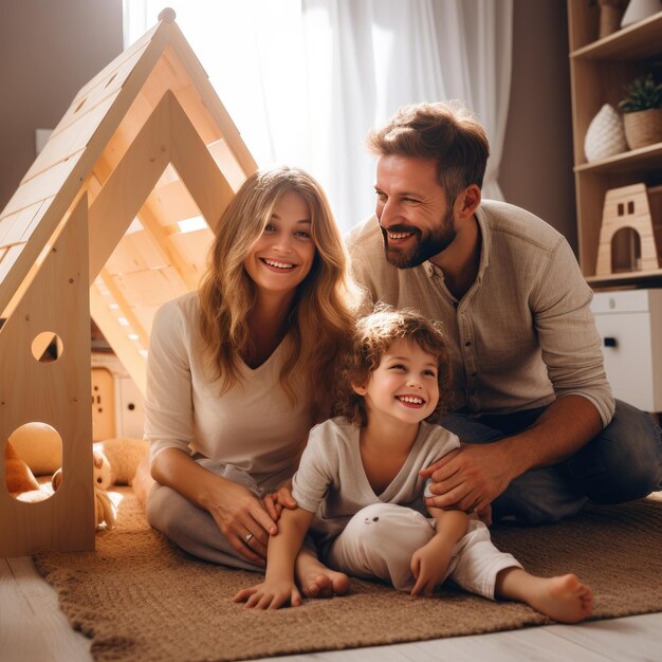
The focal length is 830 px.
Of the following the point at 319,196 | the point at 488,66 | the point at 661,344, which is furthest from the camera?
the point at 488,66

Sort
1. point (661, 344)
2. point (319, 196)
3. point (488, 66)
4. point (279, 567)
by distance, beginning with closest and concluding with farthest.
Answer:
point (279, 567) < point (319, 196) < point (661, 344) < point (488, 66)

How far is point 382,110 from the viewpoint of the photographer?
9.60 ft

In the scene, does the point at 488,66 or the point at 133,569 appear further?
the point at 488,66

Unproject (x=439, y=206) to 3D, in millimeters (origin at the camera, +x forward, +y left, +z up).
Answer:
(1570, -205, 235)

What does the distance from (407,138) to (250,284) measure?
1.35ft

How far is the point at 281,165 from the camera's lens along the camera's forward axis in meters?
1.48

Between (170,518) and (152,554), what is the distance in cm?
8

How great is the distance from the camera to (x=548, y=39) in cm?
330

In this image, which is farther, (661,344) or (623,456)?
(661,344)

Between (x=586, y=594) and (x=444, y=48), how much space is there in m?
2.45

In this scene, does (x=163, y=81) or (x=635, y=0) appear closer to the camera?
(x=163, y=81)

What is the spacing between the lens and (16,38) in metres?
2.52

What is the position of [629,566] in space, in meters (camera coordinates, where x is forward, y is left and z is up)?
(1.29, -0.46, -0.36)

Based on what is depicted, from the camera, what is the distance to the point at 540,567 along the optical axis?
129 centimetres

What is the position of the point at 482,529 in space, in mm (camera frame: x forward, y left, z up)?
(1203, -220, -287)

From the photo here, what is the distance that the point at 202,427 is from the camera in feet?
4.84

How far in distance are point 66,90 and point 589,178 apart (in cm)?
189

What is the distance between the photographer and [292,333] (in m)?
1.50

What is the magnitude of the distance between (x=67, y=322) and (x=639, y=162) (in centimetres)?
228

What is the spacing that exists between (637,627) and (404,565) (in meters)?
0.32

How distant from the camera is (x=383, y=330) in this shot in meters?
1.32

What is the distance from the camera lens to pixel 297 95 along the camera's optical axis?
9.13 ft
